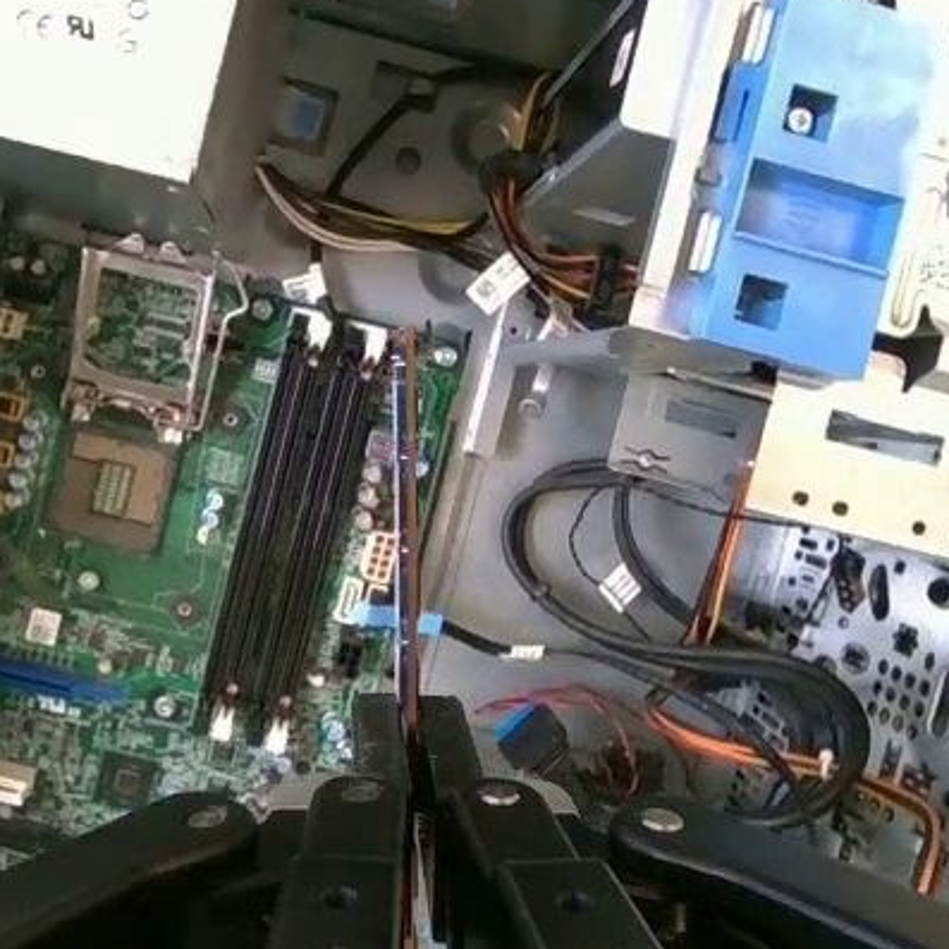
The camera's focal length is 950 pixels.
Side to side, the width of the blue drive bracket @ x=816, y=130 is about 4.4 centimetres.
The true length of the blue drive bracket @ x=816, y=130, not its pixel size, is 8.0 centimetres.
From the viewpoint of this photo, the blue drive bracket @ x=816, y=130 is 21.2 centimetres away.
